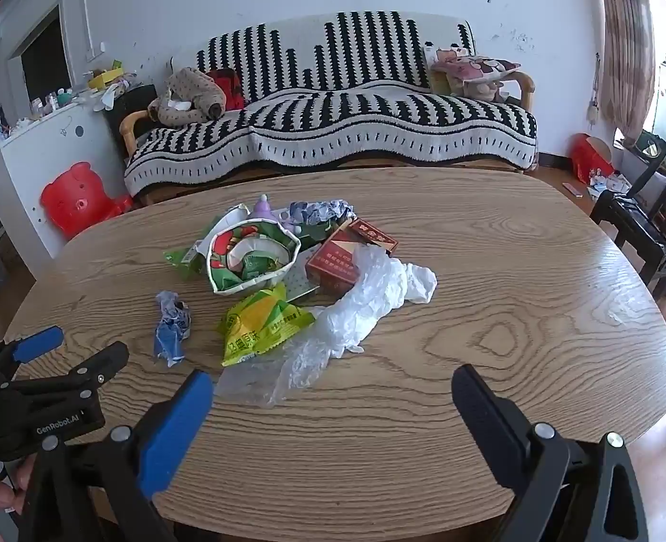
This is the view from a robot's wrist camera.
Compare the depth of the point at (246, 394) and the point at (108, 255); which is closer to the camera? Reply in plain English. The point at (246, 394) is closest.
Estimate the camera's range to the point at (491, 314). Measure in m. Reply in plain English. Roughly 0.25 m.
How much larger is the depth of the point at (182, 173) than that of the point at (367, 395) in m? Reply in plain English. By about 0.75 m.
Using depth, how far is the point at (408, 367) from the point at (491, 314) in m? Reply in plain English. roughly 0.10 m
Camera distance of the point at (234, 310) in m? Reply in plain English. Roughly 0.22 m.
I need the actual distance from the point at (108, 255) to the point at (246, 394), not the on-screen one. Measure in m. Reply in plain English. 0.42 m or so.
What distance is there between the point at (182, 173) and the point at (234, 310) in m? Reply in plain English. approx 0.98 m
